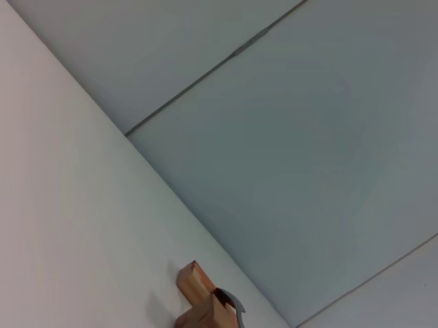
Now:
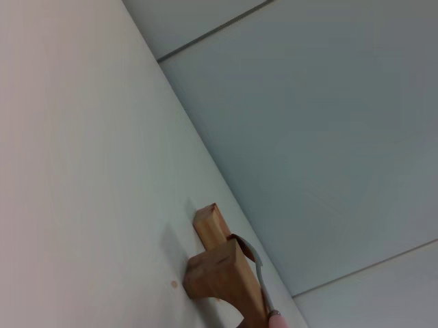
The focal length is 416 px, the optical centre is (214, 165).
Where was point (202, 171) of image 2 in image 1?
[182, 229]
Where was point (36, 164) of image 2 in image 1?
[29, 273]
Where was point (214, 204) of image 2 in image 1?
[194, 262]
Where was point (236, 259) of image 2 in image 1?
[214, 313]
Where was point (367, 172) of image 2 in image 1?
[336, 198]
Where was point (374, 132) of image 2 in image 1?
[333, 162]
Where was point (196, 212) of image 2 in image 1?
[178, 271]
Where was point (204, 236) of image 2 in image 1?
[188, 293]
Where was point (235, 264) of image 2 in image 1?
[214, 318]
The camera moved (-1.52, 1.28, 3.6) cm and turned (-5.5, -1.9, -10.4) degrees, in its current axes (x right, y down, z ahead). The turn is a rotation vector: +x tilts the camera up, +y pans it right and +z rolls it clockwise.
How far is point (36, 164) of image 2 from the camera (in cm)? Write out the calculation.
Match in image 1: (29, 273)
Lens distortion: small
With the camera's turn undone = (29, 273) rotated by (5.5, 1.9, 10.4) degrees = (36, 198)
Shift in y = 198 - 164 = 34 px
Pixels from centre = 198 - 165 = 33 px
Depth = (focal length * move down - pixels from centre * move ahead) / shift = (416 * 1.28 - 33 * 3.6) / 34 = (532.48 - 118.8) / 34 = 413.68 / 34 = 12.2 cm
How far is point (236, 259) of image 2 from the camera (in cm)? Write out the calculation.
Match in image 1: (214, 313)
Lens distortion: small
With the camera's turn undone = (214, 313) rotated by (5.5, 1.9, 10.4) degrees = (205, 268)
Shift in x = 205 - 236 = -31 px
Pixels from centre = 205 - 214 = -9 px
Depth = (focal length * move right - pixels from centre * move ahead) / shift = (416 * (-1.52) - (-9) * 3.6) / (-31) = (-632.32 - (-32.4)) / (-31) = -599.92 / (-31) = 19.4 cm
